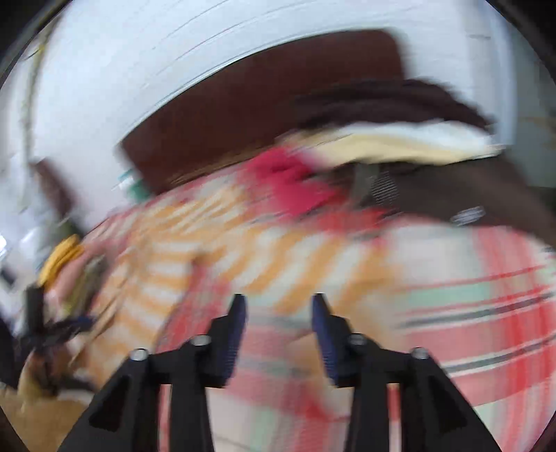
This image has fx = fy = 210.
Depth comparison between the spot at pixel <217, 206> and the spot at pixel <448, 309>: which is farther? the spot at pixel <217, 206>
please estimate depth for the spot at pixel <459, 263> 6.7 in
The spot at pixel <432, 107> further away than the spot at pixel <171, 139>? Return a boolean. false
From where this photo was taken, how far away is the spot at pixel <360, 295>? 7.9 in
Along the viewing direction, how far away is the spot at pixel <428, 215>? 8.7 in
